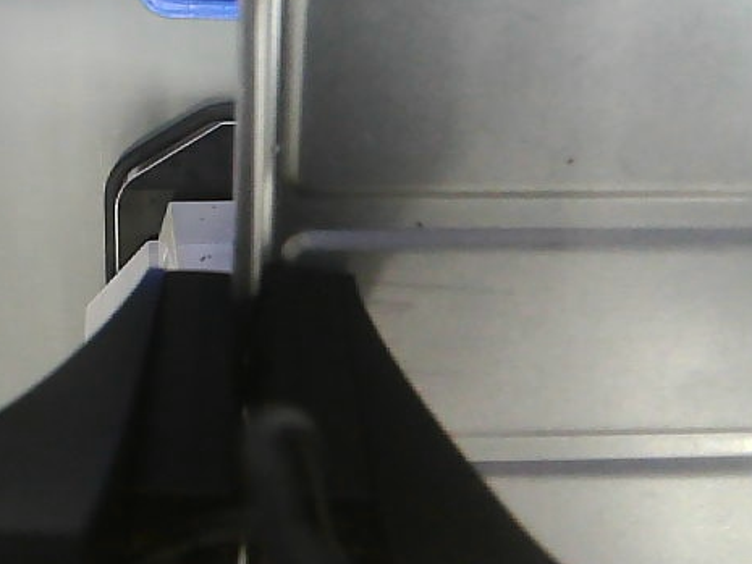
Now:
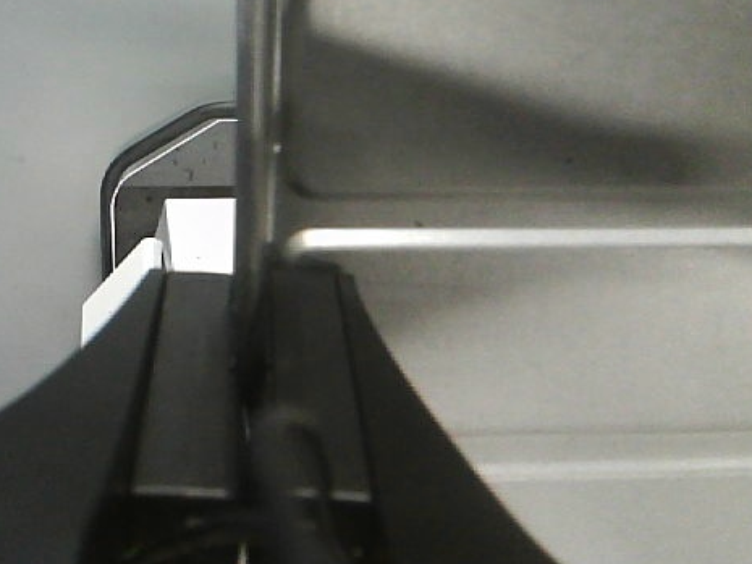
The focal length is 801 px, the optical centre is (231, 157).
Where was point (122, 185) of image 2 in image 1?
[126, 186]
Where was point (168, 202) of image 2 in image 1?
[172, 204]
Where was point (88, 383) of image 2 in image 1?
on the gripper
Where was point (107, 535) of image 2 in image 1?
on the gripper
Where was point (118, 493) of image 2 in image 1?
on the gripper
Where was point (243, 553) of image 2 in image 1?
on the gripper
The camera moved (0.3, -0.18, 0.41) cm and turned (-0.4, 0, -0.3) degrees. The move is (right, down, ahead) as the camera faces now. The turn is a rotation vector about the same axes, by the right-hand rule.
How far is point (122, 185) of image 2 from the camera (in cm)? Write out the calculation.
In image 1: (126, 186)
Lens distortion: small
Corrected for the turn = (126, 186) rotated by (0.4, 0, 0.3) degrees = (126, 180)
Parallax in y = 180 - 185 = -5 px, too small to triangulate
Depth by eye: about 96.8 cm
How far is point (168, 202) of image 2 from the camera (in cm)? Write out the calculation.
In image 1: (172, 204)
Lens distortion: small
Corrected for the turn = (172, 204) rotated by (0.4, 0, 0.3) degrees = (172, 198)
Parallax in x = 172 - 168 = 4 px, too small to triangulate
Depth by eye: about 87.8 cm
